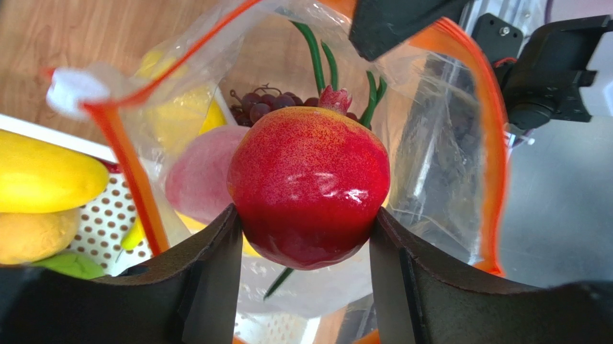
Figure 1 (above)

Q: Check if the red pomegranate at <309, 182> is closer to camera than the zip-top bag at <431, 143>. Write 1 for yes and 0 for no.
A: 1
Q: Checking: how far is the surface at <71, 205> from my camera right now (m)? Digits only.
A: 0.241
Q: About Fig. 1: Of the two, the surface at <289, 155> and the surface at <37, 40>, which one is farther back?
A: surface at <37, 40>
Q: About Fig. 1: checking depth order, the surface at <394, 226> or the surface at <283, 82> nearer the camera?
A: surface at <394, 226>
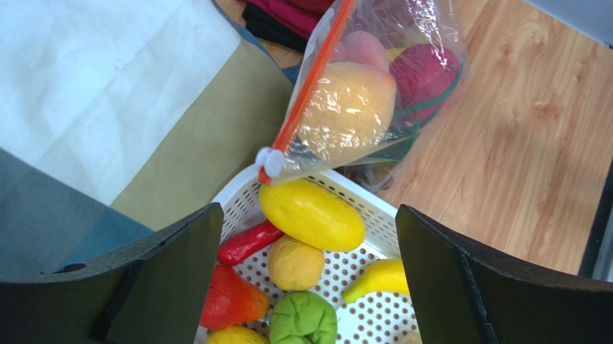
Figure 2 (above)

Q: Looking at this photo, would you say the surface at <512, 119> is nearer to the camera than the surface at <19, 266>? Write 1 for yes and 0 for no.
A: 0
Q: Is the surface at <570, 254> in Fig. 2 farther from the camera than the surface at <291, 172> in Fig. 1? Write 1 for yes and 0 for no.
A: 1
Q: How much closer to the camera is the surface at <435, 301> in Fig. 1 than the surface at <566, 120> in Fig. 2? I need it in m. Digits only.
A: 0.383
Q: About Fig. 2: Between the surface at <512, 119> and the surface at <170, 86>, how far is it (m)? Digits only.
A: 0.443
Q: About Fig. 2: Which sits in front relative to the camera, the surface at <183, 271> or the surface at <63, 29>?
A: surface at <183, 271>
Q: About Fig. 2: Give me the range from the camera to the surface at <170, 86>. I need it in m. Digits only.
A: 0.232
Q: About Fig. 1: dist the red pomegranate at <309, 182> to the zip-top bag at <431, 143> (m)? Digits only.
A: 0.322
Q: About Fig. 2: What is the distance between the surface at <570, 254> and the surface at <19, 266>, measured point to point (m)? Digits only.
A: 0.568
